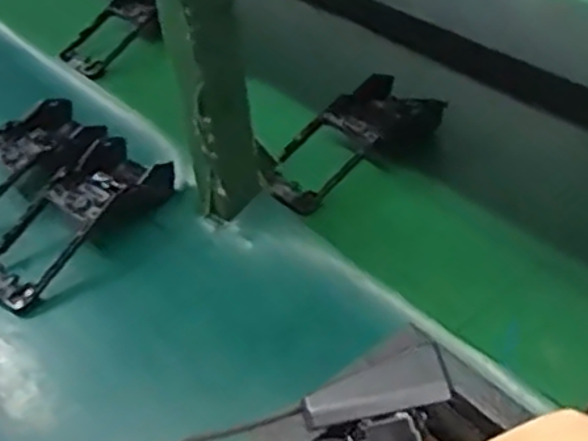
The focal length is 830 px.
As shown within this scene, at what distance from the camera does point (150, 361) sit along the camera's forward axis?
0.655 m

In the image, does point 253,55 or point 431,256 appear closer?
point 431,256

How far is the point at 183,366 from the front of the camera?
2.127 ft

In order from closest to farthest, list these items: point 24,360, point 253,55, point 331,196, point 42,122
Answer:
point 24,360 → point 331,196 → point 42,122 → point 253,55

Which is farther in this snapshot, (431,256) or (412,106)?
(412,106)

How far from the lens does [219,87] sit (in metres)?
0.641

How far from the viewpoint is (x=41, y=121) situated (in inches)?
32.32

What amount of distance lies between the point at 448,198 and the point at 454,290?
0.102 m

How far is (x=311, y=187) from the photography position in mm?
741

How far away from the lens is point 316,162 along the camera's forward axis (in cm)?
75.7

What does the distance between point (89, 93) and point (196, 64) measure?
0.320 meters

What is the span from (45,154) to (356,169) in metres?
0.287

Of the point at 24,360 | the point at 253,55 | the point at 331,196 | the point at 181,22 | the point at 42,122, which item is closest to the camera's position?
the point at 181,22

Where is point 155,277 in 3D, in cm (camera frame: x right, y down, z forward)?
(-11.5, 4.8, 69.0)

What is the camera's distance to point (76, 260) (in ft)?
2.255

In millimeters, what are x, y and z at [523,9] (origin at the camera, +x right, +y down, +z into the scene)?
(331, -304, 1195)

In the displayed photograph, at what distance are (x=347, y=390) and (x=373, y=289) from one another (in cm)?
25.7

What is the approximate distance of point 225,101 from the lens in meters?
0.652

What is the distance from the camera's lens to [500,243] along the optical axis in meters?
0.679

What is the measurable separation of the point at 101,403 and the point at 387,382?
1.075ft

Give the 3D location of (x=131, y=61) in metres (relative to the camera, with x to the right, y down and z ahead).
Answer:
(-0.185, -0.182, 0.945)

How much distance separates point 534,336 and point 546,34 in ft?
2.341
